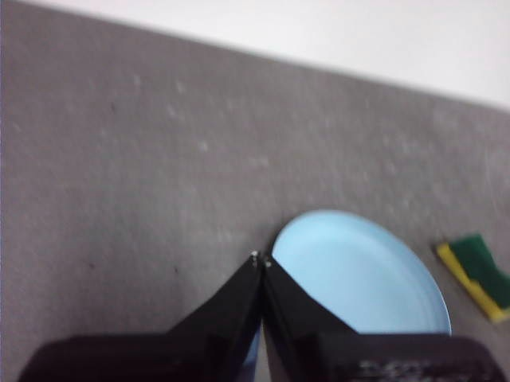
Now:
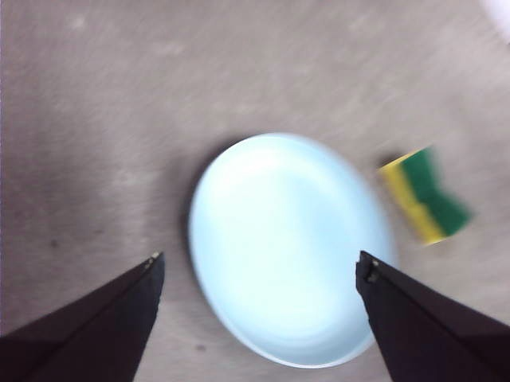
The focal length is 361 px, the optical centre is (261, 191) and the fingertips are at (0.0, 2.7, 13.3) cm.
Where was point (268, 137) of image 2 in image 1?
[331, 213]
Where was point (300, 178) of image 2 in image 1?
[357, 247]
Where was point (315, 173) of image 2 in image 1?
[371, 245]
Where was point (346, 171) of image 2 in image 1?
[399, 244]
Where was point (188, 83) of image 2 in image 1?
[272, 182]
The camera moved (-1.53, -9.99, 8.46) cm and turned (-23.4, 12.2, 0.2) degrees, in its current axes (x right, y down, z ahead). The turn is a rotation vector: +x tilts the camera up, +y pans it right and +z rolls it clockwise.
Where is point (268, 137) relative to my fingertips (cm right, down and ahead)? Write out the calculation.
In image 1: (331, 213)
Lens distortion: small
Without the rotation = (331, 213) rotated by (23.4, -12.2, -0.2) degrees = (254, 61)
Parallax in y = 61 - 137 = -76 px
Pixels from centre = 61 - 191 = -130 px
Depth = (focal length × move down - pixels from centre × move ahead) / parallax = (361 × (-9.99) - (-130) × 8.46) / (-76) = (-3606.39 - (-1099.8)) / (-76) = -2506.59 / (-76) = 33.0 cm
Right of the camera = (x - centre x) × depth / focal length = (268 - 261) × 33.0 / 361 = 0.6 cm
Down from the camera = (y - centre y) × depth / focal length = (137 - 191) × 33.0 / 361 = -4.9 cm
From the fingertips = (right, down, depth) - fingertips = (0.6, -4.9, 33.0) - (0.0, 2.7, 13.3) = (0.6, -7.6, 19.7) cm
If I closed now, would that point be between the fingertips? no
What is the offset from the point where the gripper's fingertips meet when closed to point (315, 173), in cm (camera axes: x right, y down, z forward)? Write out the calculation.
In image 1: (371, 245)
Lens distortion: small
Without the rotation = (371, 245) rotated by (23.4, -12.2, -0.2) degrees = (291, 95)
Parallax in y = 95 - 173 = -78 px
Pixels from centre = 95 - 191 = -96 px
Depth = (focal length × move down - pixels from centre × move ahead) / parallax = (361 × (-9.99) - (-96) × 8.46) / (-78) = (-3606.39 - (-812.16)) / (-78) = -2794.23 / (-78) = 35.8 cm
Right of the camera = (x - centre x) × depth / focal length = (315 - 261) × 35.8 / 361 = 5.4 cm
Down from the camera = (y - centre y) × depth / focal length = (173 - 191) × 35.8 / 361 = -1.8 cm
From the fingertips = (right, down, depth) - fingertips = (5.4, -1.8, 35.8) - (0.0, 2.7, 13.3) = (5.4, -4.5, 22.5) cm
If I closed now, would that point be between the fingertips? no
